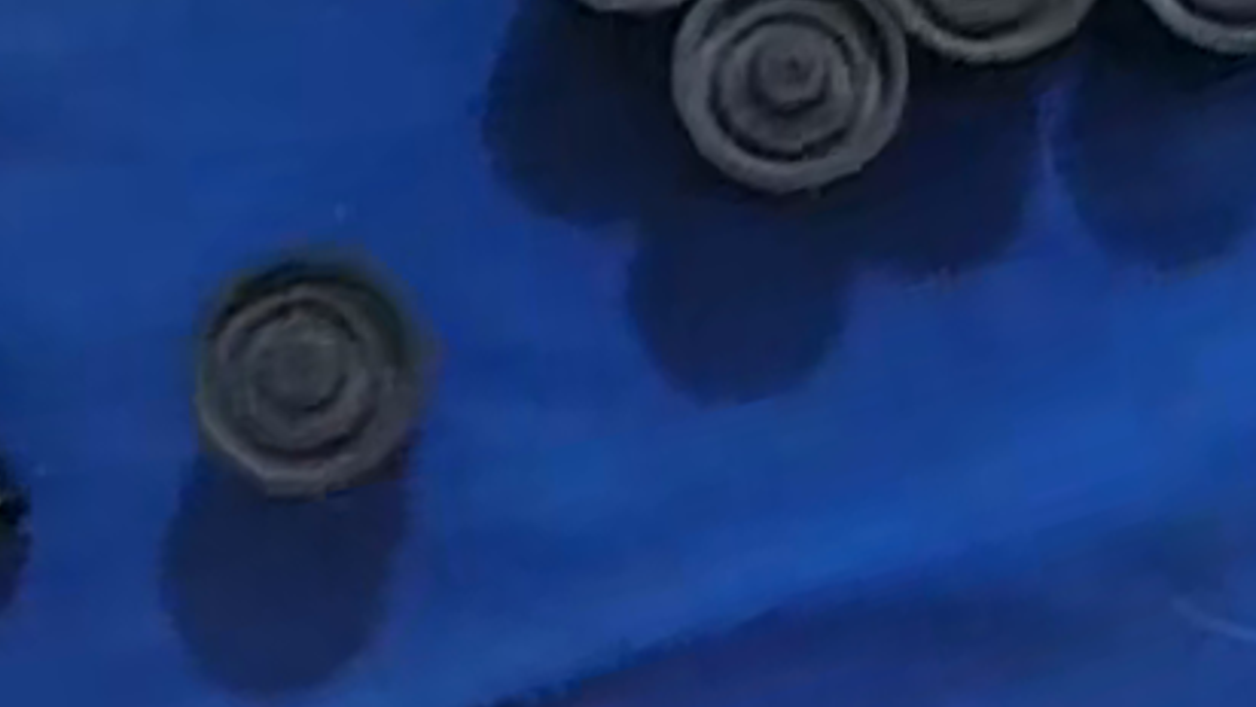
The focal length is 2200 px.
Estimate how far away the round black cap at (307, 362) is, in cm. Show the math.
Opposite edges: (307, 256), (307, 497)
Real span ~ 3.7 cm
Span in the image = 497 - 256 = 241 px
Depth = focal length * real span / span in the image = 2200 * 3.7 / 241 = 33.8 cm
